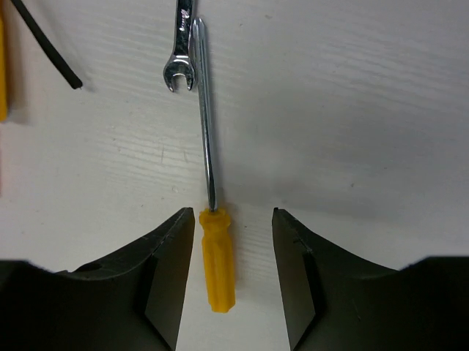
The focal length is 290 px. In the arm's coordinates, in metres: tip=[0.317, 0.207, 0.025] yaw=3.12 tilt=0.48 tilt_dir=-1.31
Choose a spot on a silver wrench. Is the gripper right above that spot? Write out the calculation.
Silver wrench: at (179, 59)
Where the gripper would land: (236, 200)
Error right in the picture: about -0.026 m
Error up in the picture: about 0.075 m
Picture right, in the arm's axes = (cos(yaw), sin(yaw)) = (cos(3.12), sin(3.12)) = (-1.000, 0.022)
Picture up, in the arm's axes = (-sin(yaw), cos(yaw)) = (-0.022, -1.000)
Move = error right * picture right + error up * picture up = -0.026 * (-1.000, 0.022) + 0.075 * (-0.022, -1.000) = (0.024, -0.076) m
Target = tip + move = (0.317, 0.207) + (0.024, -0.076) = (0.341, 0.131) m
Distance to move = sqrt(0.024^2 + (-0.076)^2) = 0.080 m
Lined up (within 0.02 m)? 0.080 >= 0.02, so no
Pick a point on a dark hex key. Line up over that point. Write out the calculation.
Dark hex key: at (44, 44)
Where the gripper would land: (236, 200)
Error right in the picture: about -0.092 m
Error up in the picture: about 0.083 m
Picture right, in the arm's axes = (cos(yaw), sin(yaw)) = (cos(3.12), sin(3.12)) = (-1.000, 0.022)
Picture up, in the arm's axes = (-sin(yaw), cos(yaw)) = (-0.022, -1.000)
Move = error right * picture right + error up * picture up = -0.092 * (-1.000, 0.022) + 0.083 * (-0.022, -1.000) = (0.090, -0.085) m
Target = tip + move = (0.317, 0.207) + (0.090, -0.085) = (0.407, 0.122) m
Distance to move = sqrt(0.090^2 + (-0.085)^2) = 0.124 m
Lined up before moving (within 0.02 m)? 0.124 >= 0.02, so no
